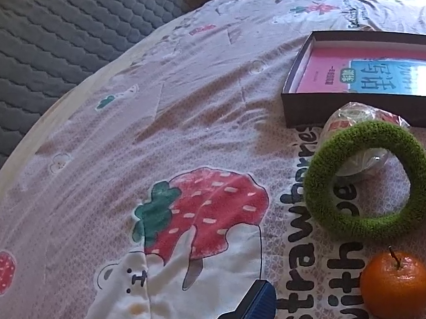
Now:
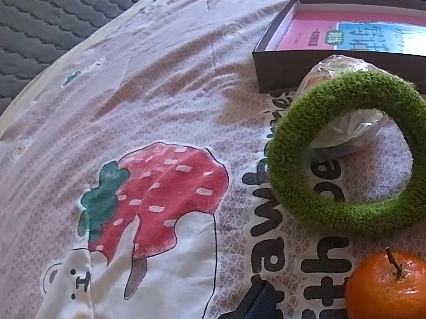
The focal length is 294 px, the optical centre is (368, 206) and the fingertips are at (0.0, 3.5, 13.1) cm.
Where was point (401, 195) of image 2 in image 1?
[401, 211]
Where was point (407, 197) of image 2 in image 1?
[406, 212]
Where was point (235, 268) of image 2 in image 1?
[276, 265]
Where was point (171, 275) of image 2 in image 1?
[224, 271]
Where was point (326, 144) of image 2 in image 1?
[346, 173]
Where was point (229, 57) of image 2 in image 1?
[256, 93]
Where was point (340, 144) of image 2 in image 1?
[356, 173]
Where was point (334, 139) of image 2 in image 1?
[351, 170]
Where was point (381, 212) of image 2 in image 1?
[387, 223]
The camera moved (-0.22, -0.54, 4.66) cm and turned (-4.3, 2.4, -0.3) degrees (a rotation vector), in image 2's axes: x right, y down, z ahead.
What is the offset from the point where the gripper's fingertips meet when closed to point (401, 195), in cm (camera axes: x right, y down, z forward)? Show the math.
Same point in image 1: (401, 211)
Lens distortion: small
With the camera's turn undone = (401, 211) rotated by (4.3, -2.4, 0.3) degrees = (389, 189)
Parallax in x = 389 − 401 = -12 px
Pixels from centre = 389 − 368 = 21 px
Depth = (focal length × move right − pixels from centre × move ahead) / parallax = (294 × (-0.22) − 21 × 4.66) / (-12) = (-64.68 − 97.86) / (-12) = -162.54 / (-12) = 13.5 cm
Right of the camera = (x − centre x) × depth / focal length = (401 − 368) × 13.5 / 294 = 1.5 cm
Down from the camera = (y − centre y) × depth / focal length = (195 − 206) × 13.5 / 294 = -0.5 cm
Offset = (right, down, depth) − fingertips = (1.5, -0.5, 13.5) − (0.0, 3.5, 13.1) = (1.5, -4.0, 0.4) cm
Would closing now pinch that exact spot? no
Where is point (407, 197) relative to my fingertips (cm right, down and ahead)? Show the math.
Same point in image 1: (406, 212)
Lens distortion: too large to triangulate
Depth ≈ 13.0 cm
Right of the camera = (x − centre x) × depth / focal length = (407 − 368) × 13.0 / 294 = 1.7 cm
Down from the camera = (y − centre y) × depth / focal length = (197 − 206) × 13.0 / 294 = -0.4 cm
Offset = (right, down, depth) − fingertips = (1.7, -0.4, 13.0) − (0.0, 3.5, 13.1) = (1.7, -3.9, -0.1) cm
Would closing now pinch that exact spot? no
